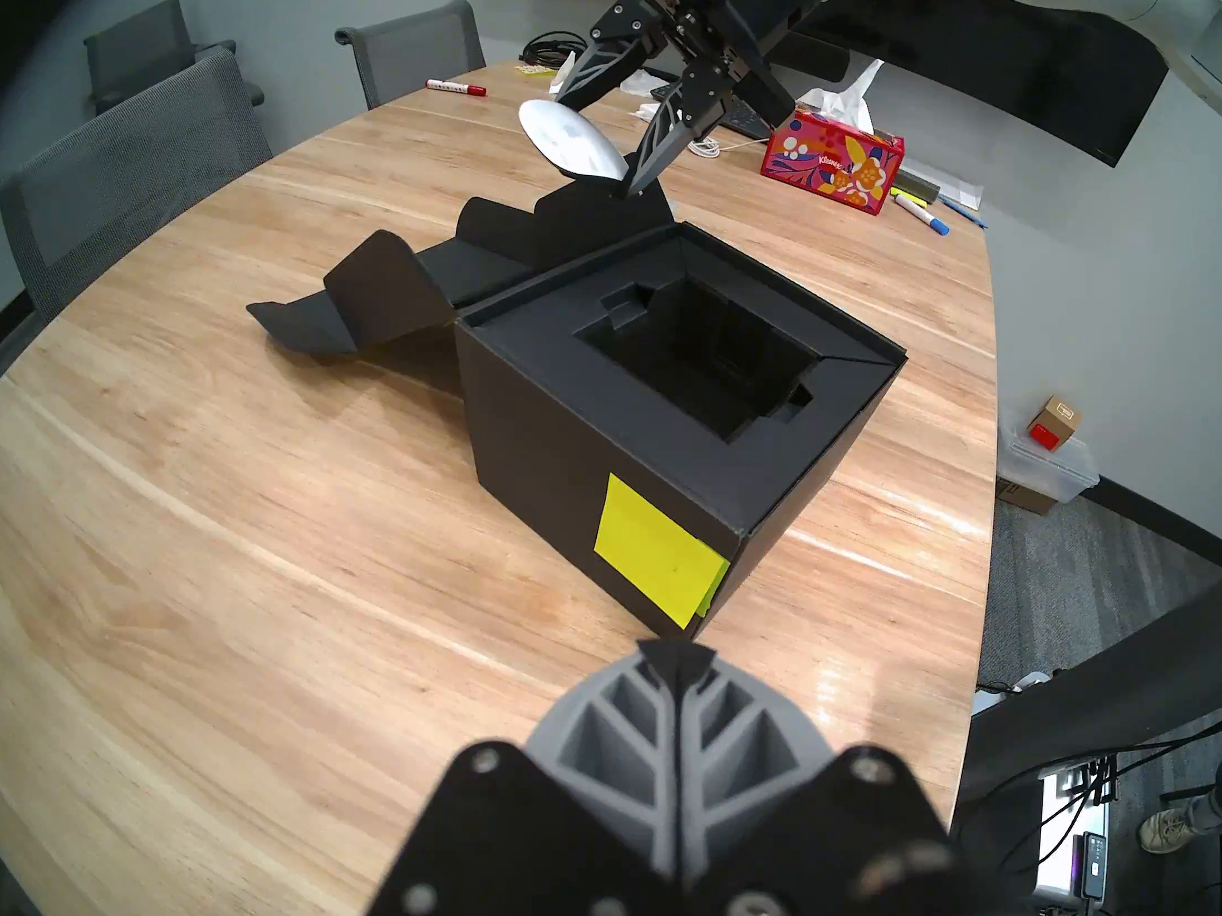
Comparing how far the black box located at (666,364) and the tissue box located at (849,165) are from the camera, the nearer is the black box.
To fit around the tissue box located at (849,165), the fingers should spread 122 millimetres.
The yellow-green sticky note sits 316 millimetres from the camera.
